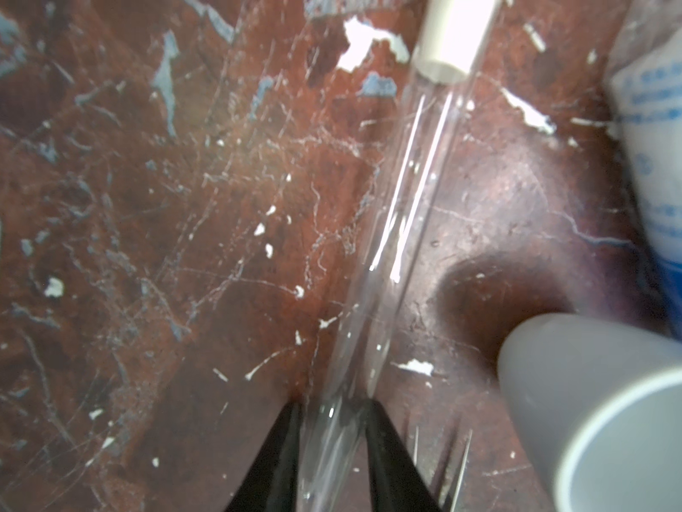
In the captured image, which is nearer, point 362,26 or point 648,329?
point 362,26

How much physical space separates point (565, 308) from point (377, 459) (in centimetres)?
7.0

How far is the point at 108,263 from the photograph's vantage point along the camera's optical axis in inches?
3.23

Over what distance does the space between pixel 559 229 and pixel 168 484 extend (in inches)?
6.00

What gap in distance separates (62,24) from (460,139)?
0.334 ft

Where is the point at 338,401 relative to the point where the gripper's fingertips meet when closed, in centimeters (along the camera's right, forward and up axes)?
(0.2, 0.0, 0.6)

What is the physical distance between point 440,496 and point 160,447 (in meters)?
0.103

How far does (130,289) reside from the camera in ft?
0.276

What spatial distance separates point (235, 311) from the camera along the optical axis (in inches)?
3.43

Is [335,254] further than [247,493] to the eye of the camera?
Yes

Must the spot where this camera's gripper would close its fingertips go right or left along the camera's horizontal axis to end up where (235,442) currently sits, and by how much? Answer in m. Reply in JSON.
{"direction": "left", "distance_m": 0.034}

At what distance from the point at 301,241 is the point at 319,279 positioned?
0.012m

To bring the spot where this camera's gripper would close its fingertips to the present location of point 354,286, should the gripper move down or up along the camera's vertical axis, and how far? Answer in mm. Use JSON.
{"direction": "up", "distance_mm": 42}

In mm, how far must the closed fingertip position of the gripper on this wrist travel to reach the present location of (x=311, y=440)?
12

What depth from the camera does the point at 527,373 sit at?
0.074 metres

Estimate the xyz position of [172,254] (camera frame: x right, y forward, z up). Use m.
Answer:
(-0.049, 0.082, 0.000)

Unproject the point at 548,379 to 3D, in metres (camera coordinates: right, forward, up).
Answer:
(0.048, 0.067, -0.027)

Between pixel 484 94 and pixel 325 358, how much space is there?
0.082m

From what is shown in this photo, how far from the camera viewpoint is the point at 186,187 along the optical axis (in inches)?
3.05

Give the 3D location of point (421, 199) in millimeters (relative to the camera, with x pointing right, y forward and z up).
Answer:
(22, 80, 15)

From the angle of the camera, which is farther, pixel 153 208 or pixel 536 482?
pixel 536 482

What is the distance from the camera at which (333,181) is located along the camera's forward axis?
0.078 metres

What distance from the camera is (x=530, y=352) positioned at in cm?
7.7

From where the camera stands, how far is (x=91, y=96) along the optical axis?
0.071m

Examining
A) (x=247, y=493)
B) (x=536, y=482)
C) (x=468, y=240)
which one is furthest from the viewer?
(x=536, y=482)

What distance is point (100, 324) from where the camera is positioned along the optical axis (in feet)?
0.285

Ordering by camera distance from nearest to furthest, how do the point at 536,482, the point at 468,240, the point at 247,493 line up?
the point at 247,493 → the point at 468,240 → the point at 536,482
